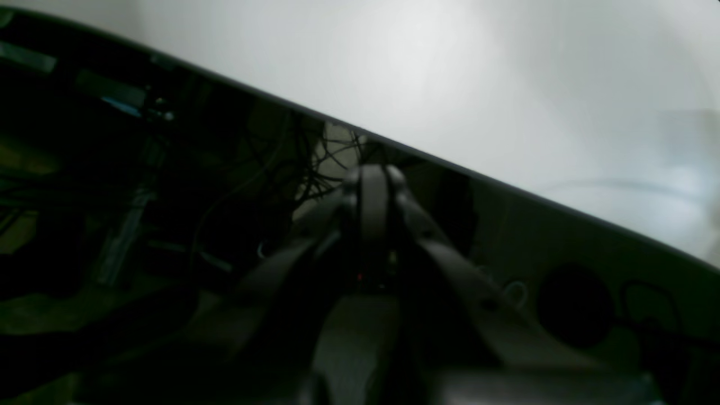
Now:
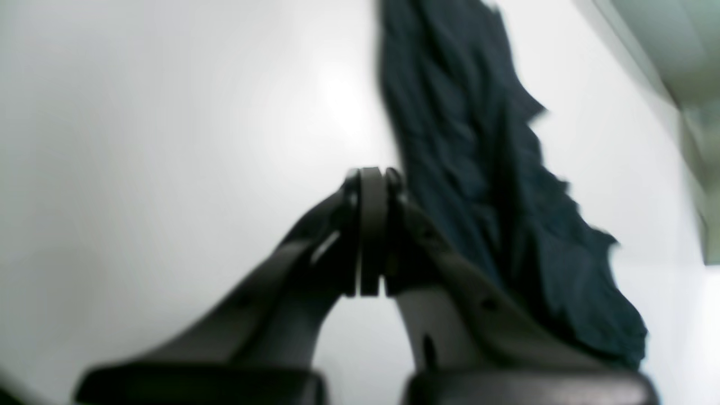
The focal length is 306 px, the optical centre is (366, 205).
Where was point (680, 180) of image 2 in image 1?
out of view
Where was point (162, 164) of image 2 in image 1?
out of view
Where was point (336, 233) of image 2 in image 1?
on the gripper
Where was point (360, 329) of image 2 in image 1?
[589, 36]
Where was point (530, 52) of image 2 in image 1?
out of view
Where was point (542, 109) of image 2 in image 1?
out of view
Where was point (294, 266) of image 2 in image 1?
on the gripper
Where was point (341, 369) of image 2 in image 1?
[575, 76]
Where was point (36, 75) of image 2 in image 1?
out of view
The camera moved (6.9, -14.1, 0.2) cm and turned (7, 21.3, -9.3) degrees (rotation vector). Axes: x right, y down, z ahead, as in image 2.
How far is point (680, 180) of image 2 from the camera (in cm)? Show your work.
Match in image 1: out of view, so can't triangulate
Estimated depth: about 52.6 cm
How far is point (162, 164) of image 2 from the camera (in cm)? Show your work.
Match in image 1: out of view, so can't triangulate
Estimated depth: about 17.6 cm
